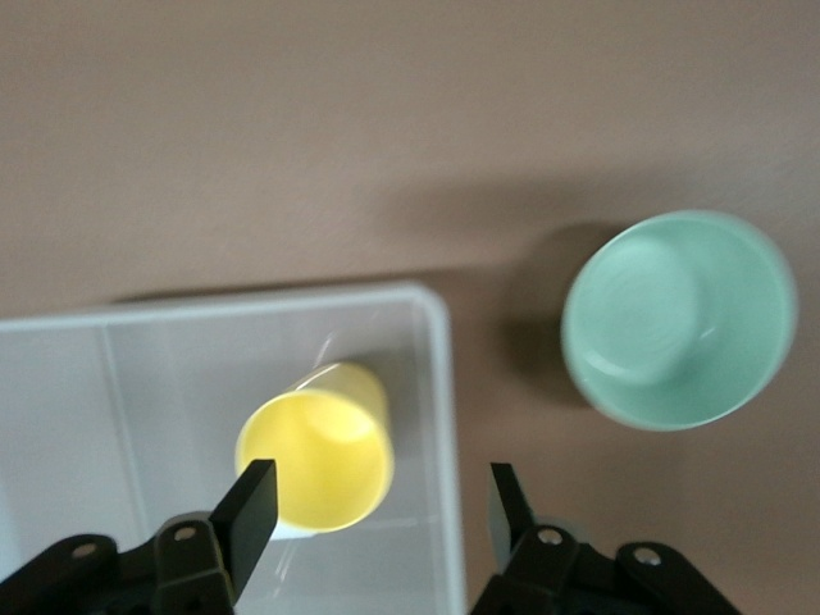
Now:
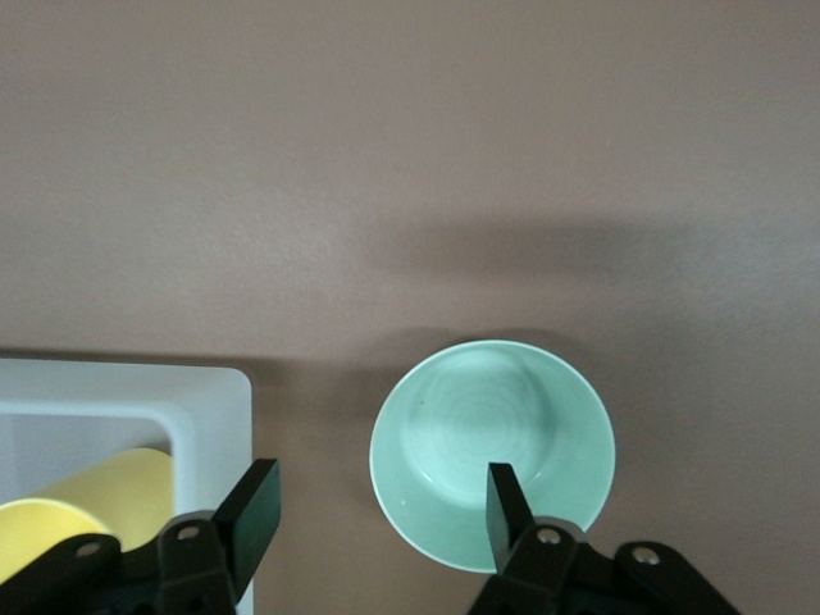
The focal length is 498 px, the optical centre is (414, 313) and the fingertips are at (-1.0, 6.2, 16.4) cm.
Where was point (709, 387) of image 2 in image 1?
out of view
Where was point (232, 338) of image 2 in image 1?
[403, 255]
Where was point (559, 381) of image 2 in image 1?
[721, 251]
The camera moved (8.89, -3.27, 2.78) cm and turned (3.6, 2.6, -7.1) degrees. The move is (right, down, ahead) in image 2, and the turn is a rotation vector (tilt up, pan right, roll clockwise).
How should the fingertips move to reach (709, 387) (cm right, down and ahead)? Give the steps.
Match in image 1: out of view, so can't triangulate
Estimated depth: about 28.2 cm
Right of the camera: about 16.9 cm
Down from the camera: about 4.3 cm
Offset = (right, down, depth) - fingertips = (16.9, 4.3, 28.2) - (-1.0, 6.2, 16.4) = (17.9, -1.9, 11.8) cm
Between the fingers? no
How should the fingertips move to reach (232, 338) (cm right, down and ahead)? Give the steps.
Match in image 1: (403, 255)
Lens distortion: small
Without the rotation = (403, 255) rotated by (-3.6, -2.6, 7.1) degrees = (386, 284)
Parallax in x = 386 - 232 = 154 px
Pixels from centre = 386 - 414 = -28 px
Depth = (focal length * move right - pixels from centre * move ahead) / parallax = (498 * 8.89 - (-28) * 2.78) / 154 = (4427.22 - (-77.84)) / 154 = 4505.06 / 154 = 29.3 cm
Right of the camera = (x - centre x) * depth / focal length = (232 - 414) * 29.3 / 498 = -10.7 cm
Down from the camera = (y - centre y) * depth / focal length = (338 - 313) * 29.3 / 498 = 1.5 cm
Offset = (right, down, depth) - fingertips = (-10.7, 1.5, 29.3) - (-1.0, 6.2, 16.4) = (-9.7, -4.7, 12.9) cm
Between the fingers? no
